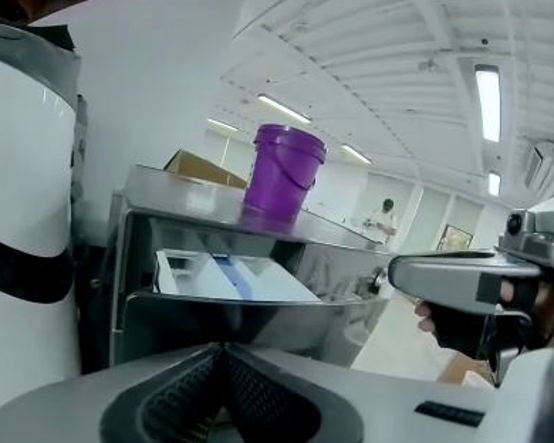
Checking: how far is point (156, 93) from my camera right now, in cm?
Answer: Approx. 119.9 cm
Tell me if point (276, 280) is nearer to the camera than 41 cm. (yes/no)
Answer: Yes
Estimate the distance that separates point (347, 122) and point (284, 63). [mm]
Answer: Approx. 1982 mm
